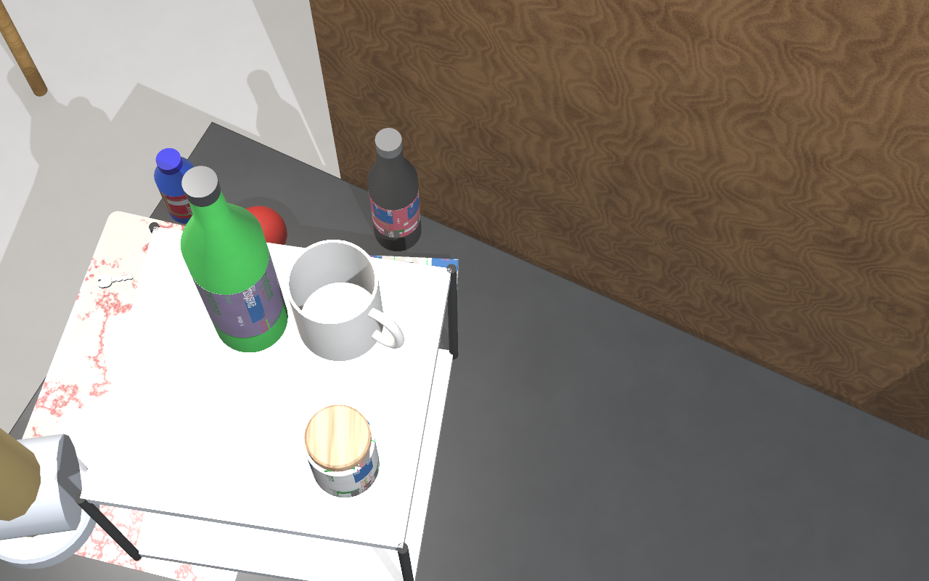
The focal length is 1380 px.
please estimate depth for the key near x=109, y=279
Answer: Somewhere near 1.73 m.
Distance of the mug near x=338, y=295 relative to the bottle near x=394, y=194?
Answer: Close to 0.22 m.
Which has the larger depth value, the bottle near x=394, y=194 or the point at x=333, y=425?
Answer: The bottle near x=394, y=194, it's more distant.
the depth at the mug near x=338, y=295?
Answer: Around 1.44 m.
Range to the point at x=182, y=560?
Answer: Roughly 1.57 m from the viewpoint.
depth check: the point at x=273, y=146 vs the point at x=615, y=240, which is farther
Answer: The point at x=273, y=146 is further away.
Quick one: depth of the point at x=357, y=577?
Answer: Estimated at 1.57 m.
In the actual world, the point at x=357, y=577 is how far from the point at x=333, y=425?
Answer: That's roughly 0.35 m.
